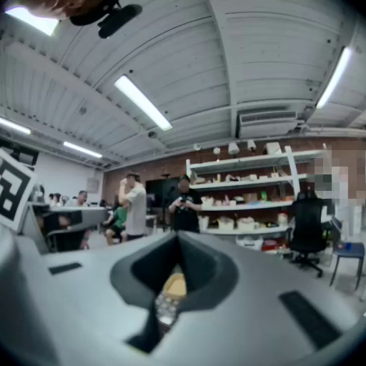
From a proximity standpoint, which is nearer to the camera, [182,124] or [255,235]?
[255,235]

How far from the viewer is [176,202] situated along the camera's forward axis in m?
1.393

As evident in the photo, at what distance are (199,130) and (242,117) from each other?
1069mm

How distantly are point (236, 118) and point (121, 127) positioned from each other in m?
2.660

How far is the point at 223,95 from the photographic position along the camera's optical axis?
147.8 centimetres

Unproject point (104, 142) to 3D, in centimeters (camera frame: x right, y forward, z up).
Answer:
(-237.9, 264.7, 120.9)

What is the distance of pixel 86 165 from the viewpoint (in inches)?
147.82

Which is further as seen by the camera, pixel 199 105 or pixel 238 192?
pixel 238 192

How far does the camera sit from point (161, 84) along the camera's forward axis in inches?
49.40

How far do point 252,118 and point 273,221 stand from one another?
2.122m

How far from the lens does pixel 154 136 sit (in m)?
1.996

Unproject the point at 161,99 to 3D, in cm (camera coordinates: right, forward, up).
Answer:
(-37.0, 154.6, 146.3)

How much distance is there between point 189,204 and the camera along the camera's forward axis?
1.404 meters

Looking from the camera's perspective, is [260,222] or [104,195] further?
[104,195]

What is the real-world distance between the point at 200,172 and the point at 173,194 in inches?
33.55

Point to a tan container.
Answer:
(174, 284)

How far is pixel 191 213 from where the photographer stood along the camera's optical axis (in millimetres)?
1426

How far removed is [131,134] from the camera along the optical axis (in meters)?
2.488
